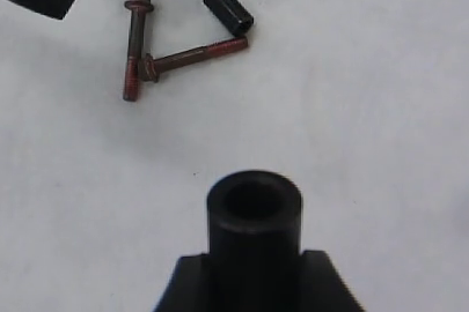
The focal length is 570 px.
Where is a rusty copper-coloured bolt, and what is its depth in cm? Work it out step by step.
Position in the image: (152, 67)
Edges: (139, 70), (235, 52)
Span in pixels = sqrt((235 - 139)^2 + (70 - 52)^2) = 98 px
Physical span: about 6.4 cm
Distance = focal length * physical span / span in pixels = 570 * 6.4 / 98 = 37.2 cm
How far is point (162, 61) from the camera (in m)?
0.38
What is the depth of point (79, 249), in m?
0.37
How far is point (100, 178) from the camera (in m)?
0.38
